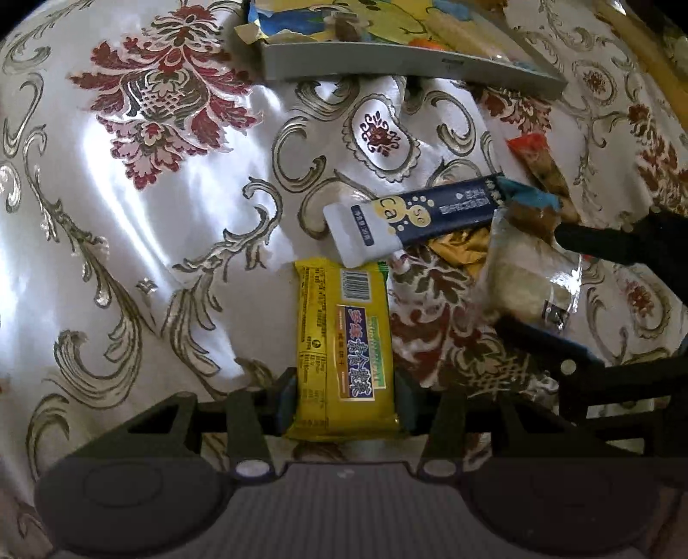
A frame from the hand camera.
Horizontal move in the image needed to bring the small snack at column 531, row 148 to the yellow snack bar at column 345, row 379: left.
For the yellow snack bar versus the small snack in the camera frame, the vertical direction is down.
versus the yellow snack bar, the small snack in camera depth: farther
